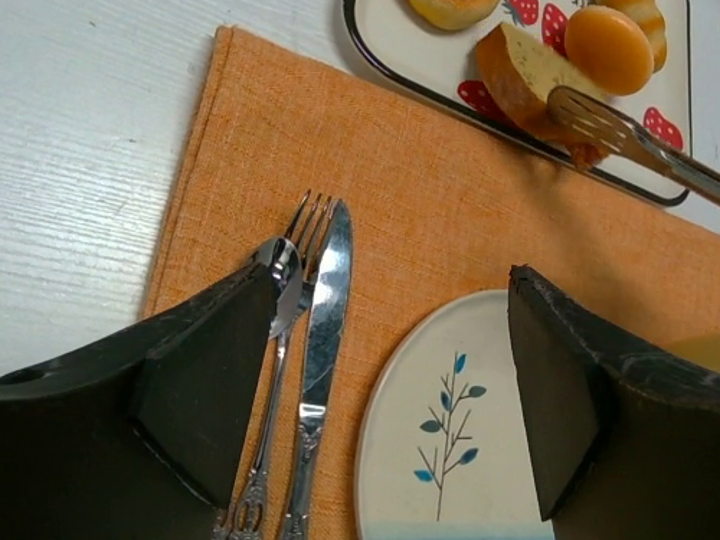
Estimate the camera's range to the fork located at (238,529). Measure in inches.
10.2 in.
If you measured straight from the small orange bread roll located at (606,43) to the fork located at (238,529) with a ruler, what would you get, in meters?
0.402 m.
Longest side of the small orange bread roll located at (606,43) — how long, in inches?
3.1 in.
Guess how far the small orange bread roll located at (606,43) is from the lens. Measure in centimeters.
43.5 cm.
